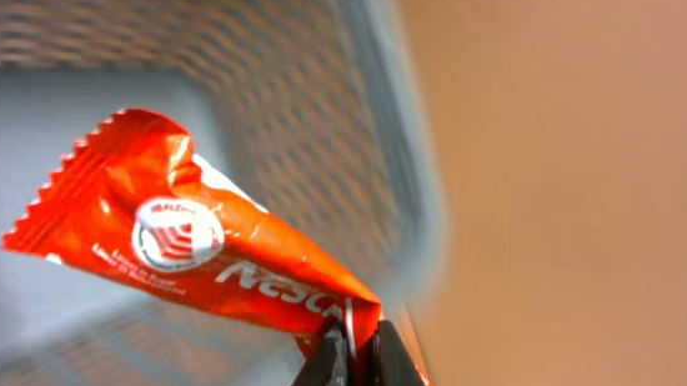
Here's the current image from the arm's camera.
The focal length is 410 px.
Query: Range to the point at <180, 29>? [centimeters]
Result: 39.0 centimetres
Query: Which has the larger depth value, the point at <334, 186> or the point at <546, 75>?
Result: The point at <334, 186>
Query: In this image, which is closer: the point at <638, 28> or the point at <89, 375>?
Result: The point at <638, 28>
Query: depth of the point at <312, 115>
[centimeters]
Result: 39.7 centimetres
